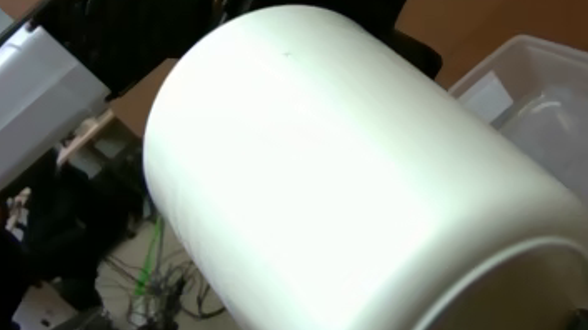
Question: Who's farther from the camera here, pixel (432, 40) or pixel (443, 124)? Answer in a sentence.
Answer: Measured from the camera, the farther of pixel (432, 40) and pixel (443, 124) is pixel (432, 40).

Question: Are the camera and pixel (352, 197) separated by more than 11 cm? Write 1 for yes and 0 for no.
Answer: 0

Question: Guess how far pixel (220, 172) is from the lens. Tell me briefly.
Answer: The distance between the lens and pixel (220, 172) is 10.2 cm.

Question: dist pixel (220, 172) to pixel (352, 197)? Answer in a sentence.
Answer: Taking depth into account, pixel (220, 172) and pixel (352, 197) are 2.9 cm apart.

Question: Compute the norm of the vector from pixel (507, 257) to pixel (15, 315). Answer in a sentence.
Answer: Taking depth into account, pixel (507, 257) and pixel (15, 315) are 39.2 cm apart.

